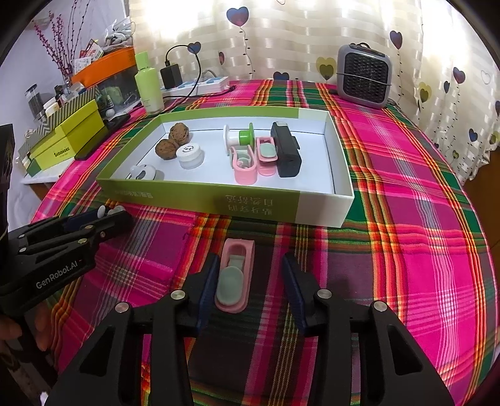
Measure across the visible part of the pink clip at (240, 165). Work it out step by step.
Real size ≈ 2.1 cm
Endpoints: (232, 166), (256, 164)
Size in the image = √((256 − 232)² + (166 − 164)²) = 24 px
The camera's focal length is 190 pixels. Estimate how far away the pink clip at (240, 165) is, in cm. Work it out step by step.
Depth = focal length × real size / size in the image = 190 × 2.1 / 24 = 16.6 cm
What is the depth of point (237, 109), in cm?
21.8
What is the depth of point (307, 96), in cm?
33.2
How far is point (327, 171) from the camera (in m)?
0.176
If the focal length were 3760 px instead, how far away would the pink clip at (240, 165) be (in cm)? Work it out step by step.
Depth = focal length × real size / size in the image = 3760 × 2.1 / 24 = 329.0 cm
